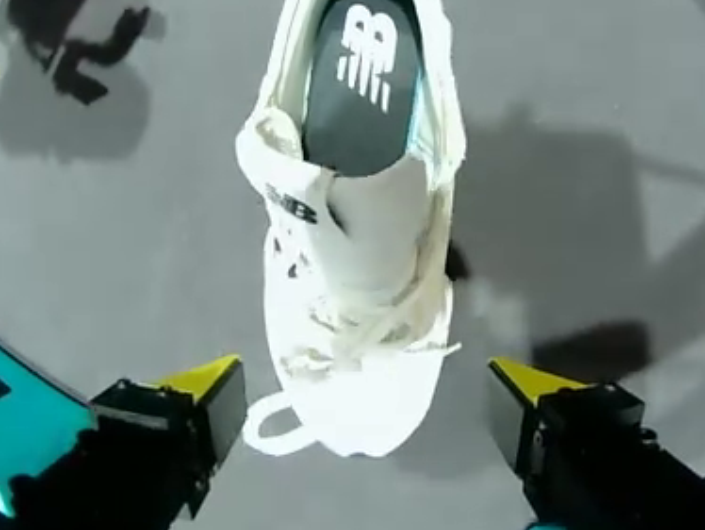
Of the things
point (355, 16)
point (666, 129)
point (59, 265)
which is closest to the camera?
point (355, 16)

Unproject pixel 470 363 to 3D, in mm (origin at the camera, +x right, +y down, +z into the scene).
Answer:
(77, 67, 254)

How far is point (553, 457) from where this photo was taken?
71 millimetres

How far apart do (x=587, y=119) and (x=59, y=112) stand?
42.1 centimetres

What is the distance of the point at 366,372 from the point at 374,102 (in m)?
0.135

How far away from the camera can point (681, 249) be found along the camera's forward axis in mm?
225

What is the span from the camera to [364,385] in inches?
7.53

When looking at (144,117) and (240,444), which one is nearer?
(144,117)

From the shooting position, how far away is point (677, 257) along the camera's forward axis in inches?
8.92

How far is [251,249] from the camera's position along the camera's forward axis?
25.8cm

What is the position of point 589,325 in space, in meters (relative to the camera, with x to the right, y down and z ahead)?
(0.163, 0.047, 0.242)

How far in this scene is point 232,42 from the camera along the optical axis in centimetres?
23.9

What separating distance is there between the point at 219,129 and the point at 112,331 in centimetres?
18.5

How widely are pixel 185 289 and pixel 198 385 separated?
0.191 metres

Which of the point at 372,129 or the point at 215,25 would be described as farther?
the point at 215,25

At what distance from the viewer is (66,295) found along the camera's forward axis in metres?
0.284

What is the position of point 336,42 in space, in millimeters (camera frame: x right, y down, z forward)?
(-10, -119, 192)

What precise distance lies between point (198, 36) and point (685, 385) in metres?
0.479

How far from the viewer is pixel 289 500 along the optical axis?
288 mm

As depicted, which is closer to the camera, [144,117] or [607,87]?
[607,87]

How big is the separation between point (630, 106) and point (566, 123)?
5.8 centimetres

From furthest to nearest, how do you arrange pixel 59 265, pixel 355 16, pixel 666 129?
pixel 59 265 → pixel 666 129 → pixel 355 16

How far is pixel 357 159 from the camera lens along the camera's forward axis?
204 mm
